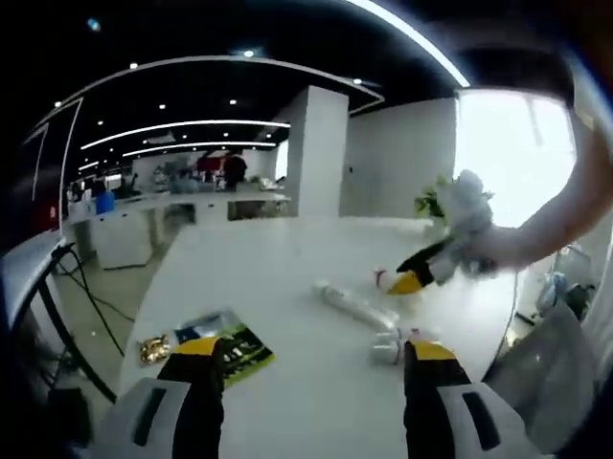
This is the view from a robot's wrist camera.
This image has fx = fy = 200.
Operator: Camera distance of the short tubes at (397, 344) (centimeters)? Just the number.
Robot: 25.4
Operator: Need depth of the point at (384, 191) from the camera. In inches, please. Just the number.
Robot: 114.8
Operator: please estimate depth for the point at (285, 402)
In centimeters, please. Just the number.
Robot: 18.7
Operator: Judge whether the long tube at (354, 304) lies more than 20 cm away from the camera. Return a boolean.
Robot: true
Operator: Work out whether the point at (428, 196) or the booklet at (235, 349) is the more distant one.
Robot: point at (428, 196)
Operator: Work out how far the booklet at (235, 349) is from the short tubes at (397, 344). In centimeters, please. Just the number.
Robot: 23.7
